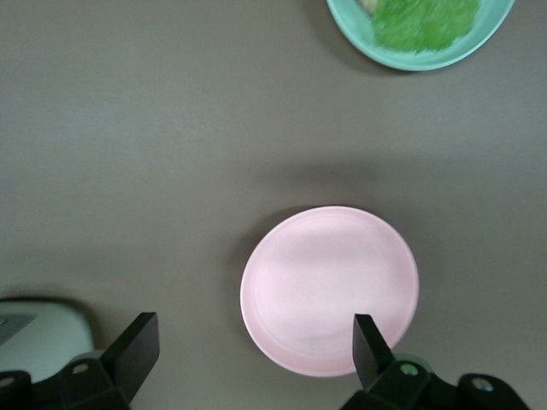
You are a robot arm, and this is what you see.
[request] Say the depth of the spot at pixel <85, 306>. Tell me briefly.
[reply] Approximately 375 millimetres.
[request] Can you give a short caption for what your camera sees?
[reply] Robot gripper above a pink plate
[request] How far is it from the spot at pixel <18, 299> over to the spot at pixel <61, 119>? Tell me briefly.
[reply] Around 209 millimetres.
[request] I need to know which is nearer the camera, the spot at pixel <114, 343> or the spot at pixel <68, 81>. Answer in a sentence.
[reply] The nearer one is the spot at pixel <114, 343>.
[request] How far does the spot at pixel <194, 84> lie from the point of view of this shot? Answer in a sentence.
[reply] It's about 338 millimetres away.
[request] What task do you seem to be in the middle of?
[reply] Handling dishes on a table
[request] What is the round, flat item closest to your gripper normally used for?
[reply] Serving food
